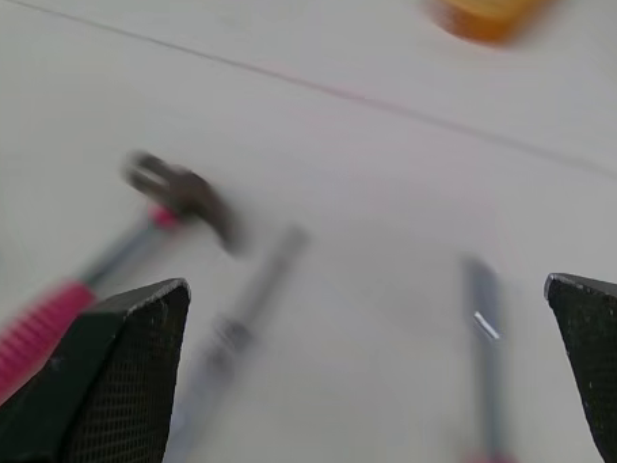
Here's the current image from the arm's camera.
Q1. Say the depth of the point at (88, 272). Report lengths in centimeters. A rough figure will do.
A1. 24 cm from the camera.

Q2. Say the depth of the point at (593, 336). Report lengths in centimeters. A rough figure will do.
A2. 9 cm from the camera.

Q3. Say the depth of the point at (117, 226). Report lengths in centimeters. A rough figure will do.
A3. 26 cm from the camera.

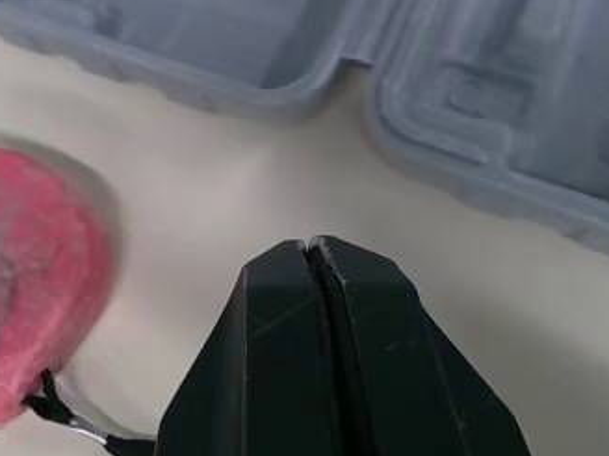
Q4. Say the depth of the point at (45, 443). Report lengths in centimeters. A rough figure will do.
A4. 16 cm from the camera.

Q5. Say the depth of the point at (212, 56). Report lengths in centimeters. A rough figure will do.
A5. 19 cm from the camera.

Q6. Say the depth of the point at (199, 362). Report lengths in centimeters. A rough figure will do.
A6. 7 cm from the camera.

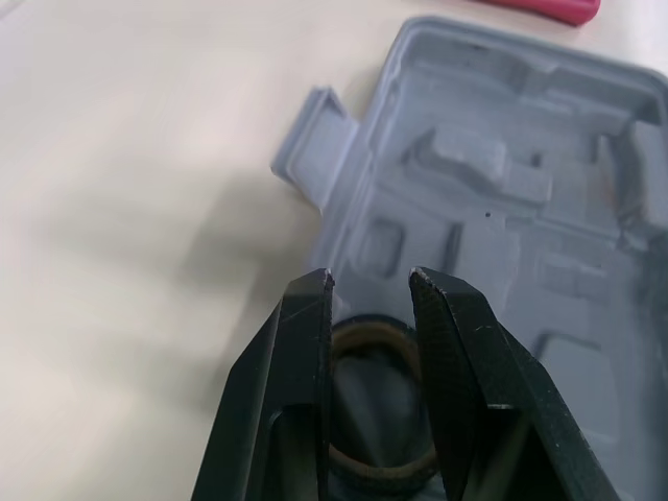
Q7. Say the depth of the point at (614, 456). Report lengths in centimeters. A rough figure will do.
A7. 11 cm from the camera.

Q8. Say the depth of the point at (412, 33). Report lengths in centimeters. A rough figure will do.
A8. 18 cm from the camera.

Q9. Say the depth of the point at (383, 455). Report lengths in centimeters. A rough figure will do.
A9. 10 cm from the camera.

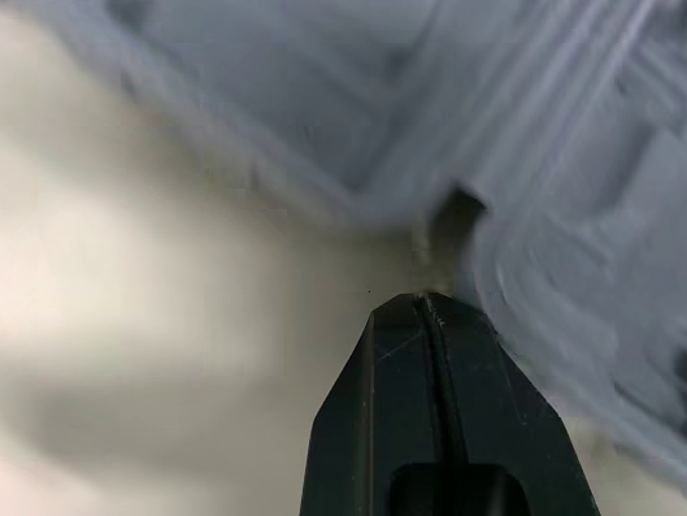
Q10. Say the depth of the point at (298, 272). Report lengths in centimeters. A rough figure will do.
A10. 10 cm from the camera.

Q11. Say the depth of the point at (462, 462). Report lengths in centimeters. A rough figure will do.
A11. 6 cm from the camera.

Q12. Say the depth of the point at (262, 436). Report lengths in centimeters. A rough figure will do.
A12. 9 cm from the camera.

